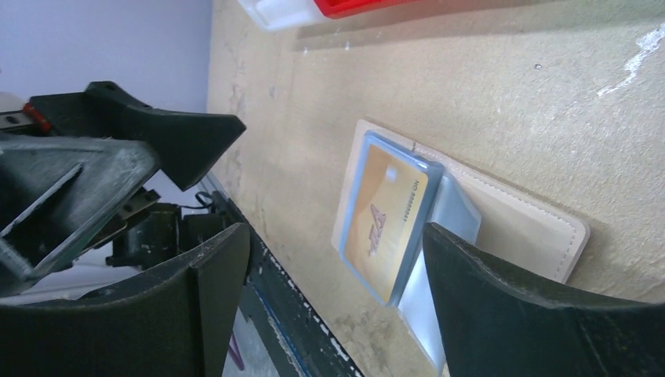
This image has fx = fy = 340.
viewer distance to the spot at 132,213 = 22.6 cm
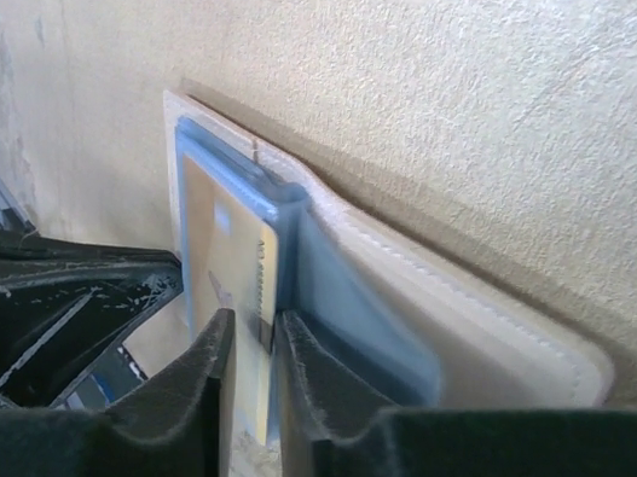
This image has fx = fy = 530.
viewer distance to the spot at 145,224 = 24.5 cm
